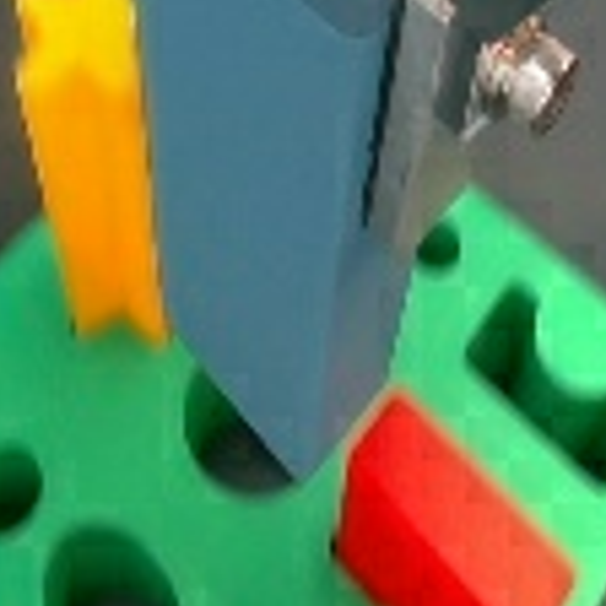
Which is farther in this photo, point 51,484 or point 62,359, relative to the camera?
point 62,359

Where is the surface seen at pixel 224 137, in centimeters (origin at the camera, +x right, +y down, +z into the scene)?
(-1.4, -2.2, 14.9)

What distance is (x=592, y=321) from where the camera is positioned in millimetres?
333

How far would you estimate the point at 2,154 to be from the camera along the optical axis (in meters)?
0.38

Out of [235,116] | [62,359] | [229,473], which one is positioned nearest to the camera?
[235,116]

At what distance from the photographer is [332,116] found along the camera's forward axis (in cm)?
12.3

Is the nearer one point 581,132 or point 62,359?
point 62,359

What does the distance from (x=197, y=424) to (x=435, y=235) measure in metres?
0.12

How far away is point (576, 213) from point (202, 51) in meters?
0.32

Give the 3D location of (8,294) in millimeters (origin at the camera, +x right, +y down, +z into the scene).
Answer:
(-116, -2, 326)

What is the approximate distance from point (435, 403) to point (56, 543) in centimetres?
13.9

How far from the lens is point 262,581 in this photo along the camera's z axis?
0.930 feet

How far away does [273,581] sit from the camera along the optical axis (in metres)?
0.28

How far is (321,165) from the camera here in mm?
132

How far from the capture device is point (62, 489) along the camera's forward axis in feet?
0.96

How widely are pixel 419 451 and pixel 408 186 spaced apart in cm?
13.0

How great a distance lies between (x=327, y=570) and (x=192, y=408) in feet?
0.24

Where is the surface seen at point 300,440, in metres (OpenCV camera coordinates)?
(-0.001, 0.022, 0.184)

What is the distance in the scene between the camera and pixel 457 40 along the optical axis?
111 mm

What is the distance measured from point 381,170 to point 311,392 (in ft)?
0.16

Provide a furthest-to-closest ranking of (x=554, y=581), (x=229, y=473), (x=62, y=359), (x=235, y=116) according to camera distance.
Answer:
(x=229, y=473), (x=62, y=359), (x=554, y=581), (x=235, y=116)

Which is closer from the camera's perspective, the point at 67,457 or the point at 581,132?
the point at 67,457

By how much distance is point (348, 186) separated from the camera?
0.434 feet
